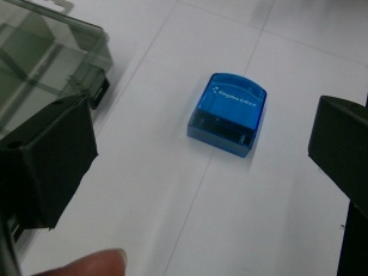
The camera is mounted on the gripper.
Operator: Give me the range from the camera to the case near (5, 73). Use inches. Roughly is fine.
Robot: about 8 inches
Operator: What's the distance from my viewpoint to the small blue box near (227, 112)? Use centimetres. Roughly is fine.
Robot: about 20 centimetres
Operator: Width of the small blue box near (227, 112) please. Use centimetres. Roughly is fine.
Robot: about 5 centimetres
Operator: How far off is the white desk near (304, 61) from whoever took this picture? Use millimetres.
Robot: about 247 millimetres
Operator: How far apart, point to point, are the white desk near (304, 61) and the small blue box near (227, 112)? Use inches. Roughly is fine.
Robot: about 4 inches
